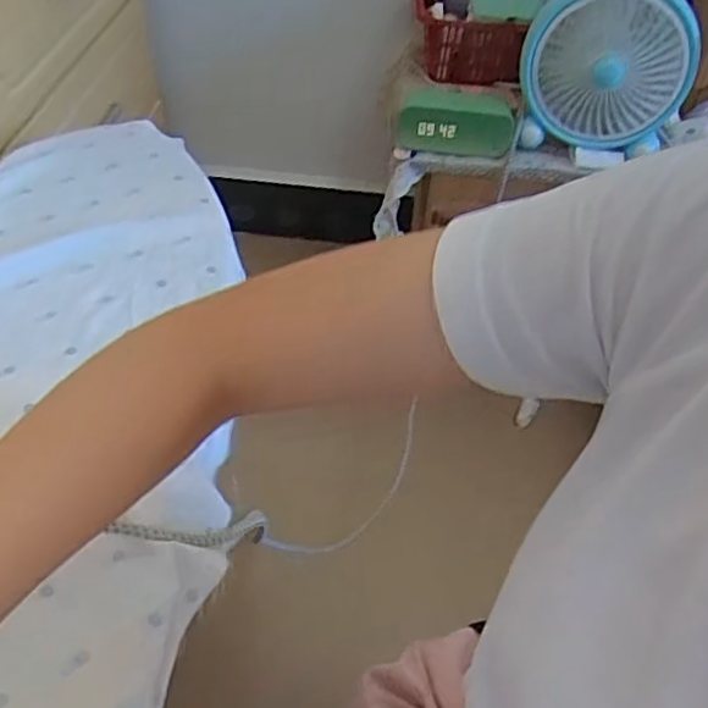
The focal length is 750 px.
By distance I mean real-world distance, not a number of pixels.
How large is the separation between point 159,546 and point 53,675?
90 mm

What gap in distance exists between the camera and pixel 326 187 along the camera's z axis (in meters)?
1.477

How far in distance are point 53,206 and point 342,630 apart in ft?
1.745

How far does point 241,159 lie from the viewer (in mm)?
1427

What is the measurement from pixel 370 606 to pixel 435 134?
23.45 inches

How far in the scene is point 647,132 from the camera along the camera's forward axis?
96.7cm

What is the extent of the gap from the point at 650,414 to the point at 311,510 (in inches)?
23.78

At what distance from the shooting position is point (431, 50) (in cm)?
111.1

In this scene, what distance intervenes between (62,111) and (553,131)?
2.358 feet

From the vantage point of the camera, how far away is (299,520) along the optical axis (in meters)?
0.825

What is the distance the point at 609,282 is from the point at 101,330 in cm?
42.7

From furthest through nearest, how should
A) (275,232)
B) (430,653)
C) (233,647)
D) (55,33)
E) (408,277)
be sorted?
(275,232), (55,33), (233,647), (430,653), (408,277)

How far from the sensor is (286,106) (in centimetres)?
133.6

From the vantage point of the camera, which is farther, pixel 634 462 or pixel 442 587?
pixel 442 587

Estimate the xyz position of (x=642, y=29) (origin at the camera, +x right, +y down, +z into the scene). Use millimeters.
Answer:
(343, -385, 886)

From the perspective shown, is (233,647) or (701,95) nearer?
(233,647)

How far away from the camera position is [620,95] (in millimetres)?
938

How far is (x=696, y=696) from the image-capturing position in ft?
0.764

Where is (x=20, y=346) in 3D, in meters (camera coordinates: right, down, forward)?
(-0.250, -0.006, 0.558)

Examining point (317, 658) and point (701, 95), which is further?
point (701, 95)

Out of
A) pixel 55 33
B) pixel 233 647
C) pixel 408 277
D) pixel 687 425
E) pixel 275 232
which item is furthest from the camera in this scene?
pixel 275 232

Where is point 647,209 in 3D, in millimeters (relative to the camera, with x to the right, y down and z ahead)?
(102, -50, 260)

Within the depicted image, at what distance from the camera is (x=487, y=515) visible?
2.678ft
